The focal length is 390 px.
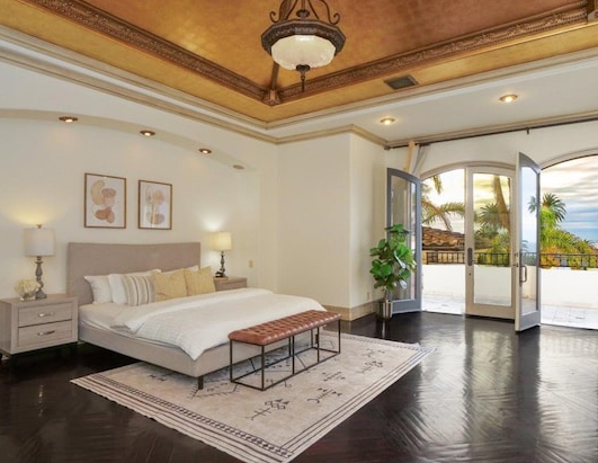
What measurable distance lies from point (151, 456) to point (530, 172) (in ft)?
20.0

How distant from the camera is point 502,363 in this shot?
13.6 ft

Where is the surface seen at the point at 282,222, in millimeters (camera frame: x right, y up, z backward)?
(-305, 155, -7072)

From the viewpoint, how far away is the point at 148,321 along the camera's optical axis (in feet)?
12.2

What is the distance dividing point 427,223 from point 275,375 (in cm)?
829

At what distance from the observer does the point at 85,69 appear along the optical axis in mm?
4277

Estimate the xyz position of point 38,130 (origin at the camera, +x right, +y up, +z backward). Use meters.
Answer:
(-2.96, 1.15, -4.55)

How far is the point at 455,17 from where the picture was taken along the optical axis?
3.80 metres

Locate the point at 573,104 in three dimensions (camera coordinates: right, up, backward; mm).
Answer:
(3657, 1688, -5329)

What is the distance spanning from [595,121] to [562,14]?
287 cm

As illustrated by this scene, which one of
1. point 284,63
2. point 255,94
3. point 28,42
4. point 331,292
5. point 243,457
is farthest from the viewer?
point 331,292

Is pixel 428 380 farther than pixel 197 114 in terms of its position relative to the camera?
No

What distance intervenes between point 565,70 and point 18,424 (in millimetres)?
5928

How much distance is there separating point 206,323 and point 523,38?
4010 millimetres

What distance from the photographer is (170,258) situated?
5744 mm

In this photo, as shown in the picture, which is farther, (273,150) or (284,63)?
(273,150)

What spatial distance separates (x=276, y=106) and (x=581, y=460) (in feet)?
16.7

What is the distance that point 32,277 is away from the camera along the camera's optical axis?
175 inches

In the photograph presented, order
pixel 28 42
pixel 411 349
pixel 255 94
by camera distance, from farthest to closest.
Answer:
1. pixel 255 94
2. pixel 411 349
3. pixel 28 42

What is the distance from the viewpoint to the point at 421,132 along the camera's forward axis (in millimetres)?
6737

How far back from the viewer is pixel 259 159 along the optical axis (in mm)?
6803

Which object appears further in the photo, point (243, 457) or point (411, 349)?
point (411, 349)

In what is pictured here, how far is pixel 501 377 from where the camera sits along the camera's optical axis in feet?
12.1
